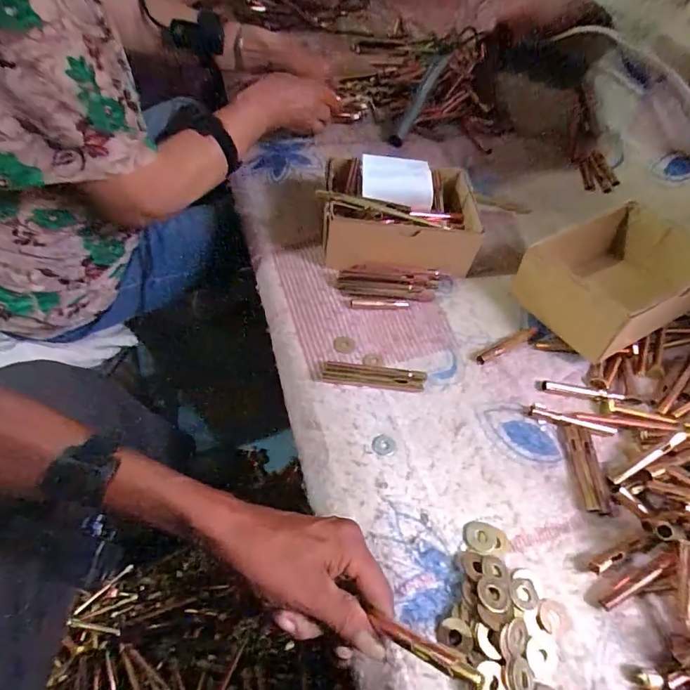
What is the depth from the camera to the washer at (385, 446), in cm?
42.3
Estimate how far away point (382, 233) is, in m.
0.502
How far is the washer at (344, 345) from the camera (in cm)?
48.8
